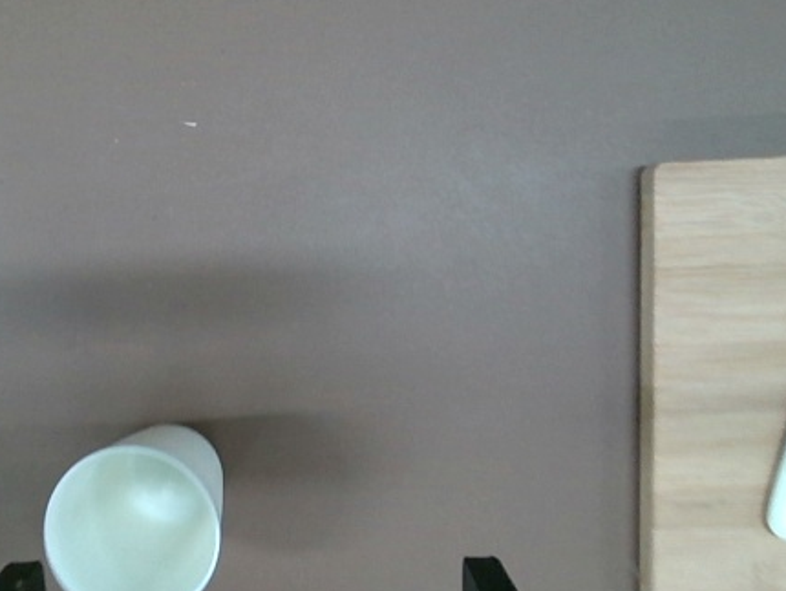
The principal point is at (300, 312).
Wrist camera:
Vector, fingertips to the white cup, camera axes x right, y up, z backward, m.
[-0.076, -0.045, -0.207]
